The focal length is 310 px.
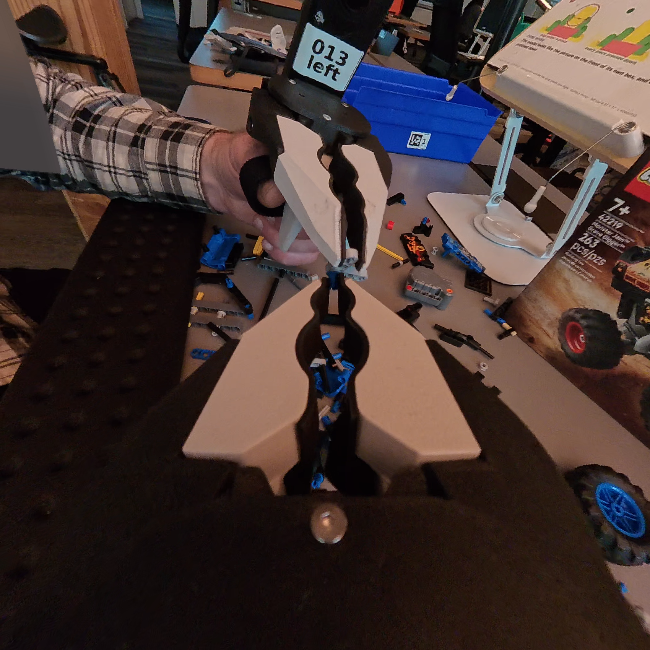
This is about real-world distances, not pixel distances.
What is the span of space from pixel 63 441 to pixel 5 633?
3.05 inches

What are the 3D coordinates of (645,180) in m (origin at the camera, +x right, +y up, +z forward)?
(0.222, 0.101, 0.202)

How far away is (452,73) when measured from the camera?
2218mm

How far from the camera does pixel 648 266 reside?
0.711 feet

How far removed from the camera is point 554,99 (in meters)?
0.302

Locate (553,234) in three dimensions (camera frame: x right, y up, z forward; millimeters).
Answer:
(374, 150, 485)

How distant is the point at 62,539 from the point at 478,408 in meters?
0.199

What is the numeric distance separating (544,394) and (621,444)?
66 millimetres

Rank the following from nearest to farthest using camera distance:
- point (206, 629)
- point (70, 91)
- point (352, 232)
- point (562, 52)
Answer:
point (206, 629) → point (352, 232) → point (70, 91) → point (562, 52)

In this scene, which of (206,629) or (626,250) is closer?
(206,629)

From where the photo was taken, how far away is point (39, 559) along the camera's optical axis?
0.496ft

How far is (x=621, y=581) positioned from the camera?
19.8 cm

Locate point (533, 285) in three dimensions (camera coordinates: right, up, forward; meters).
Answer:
(0.202, 0.040, 0.290)

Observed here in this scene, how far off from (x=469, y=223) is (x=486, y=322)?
204 mm

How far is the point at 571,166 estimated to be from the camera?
2189 mm

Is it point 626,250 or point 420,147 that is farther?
point 420,147

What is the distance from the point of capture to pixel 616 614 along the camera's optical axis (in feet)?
0.147

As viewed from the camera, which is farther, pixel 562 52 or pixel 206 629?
pixel 562 52

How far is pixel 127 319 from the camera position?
0.780ft

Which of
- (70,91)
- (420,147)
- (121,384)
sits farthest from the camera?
(420,147)

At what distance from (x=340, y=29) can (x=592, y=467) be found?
1.092ft

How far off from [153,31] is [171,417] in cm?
587.7

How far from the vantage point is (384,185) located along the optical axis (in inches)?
6.78
